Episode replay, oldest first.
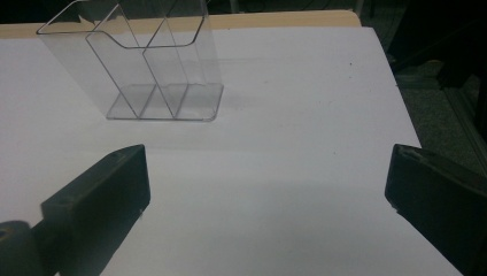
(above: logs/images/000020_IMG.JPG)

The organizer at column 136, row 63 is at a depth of 20.6 centimetres.
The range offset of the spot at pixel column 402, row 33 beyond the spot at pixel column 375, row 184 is 88.7 centimetres.
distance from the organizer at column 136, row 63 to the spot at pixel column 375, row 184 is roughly 21.7 centimetres
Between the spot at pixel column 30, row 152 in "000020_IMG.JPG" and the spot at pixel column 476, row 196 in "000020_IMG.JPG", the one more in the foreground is the spot at pixel column 476, row 196 in "000020_IMG.JPG".
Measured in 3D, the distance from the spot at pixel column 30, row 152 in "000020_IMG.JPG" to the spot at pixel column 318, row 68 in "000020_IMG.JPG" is 32.6 centimetres.
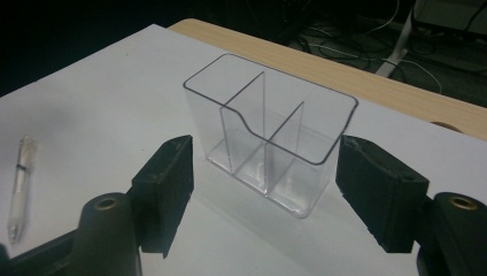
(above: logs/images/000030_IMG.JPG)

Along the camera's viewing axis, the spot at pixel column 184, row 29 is 55.2 centimetres out.
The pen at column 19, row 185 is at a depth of 27.0 centimetres.
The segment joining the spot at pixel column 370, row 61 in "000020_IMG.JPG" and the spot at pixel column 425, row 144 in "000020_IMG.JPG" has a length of 85.7 centimetres.
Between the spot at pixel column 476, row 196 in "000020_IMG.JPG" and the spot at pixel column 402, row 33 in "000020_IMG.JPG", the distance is 129.6 centimetres.
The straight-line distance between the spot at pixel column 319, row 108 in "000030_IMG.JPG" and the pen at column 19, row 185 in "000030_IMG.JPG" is 32.3 centimetres.
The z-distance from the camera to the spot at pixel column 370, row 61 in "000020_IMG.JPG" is 29.0 centimetres.
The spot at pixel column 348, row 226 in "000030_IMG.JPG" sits 22.2 centimetres from the camera.
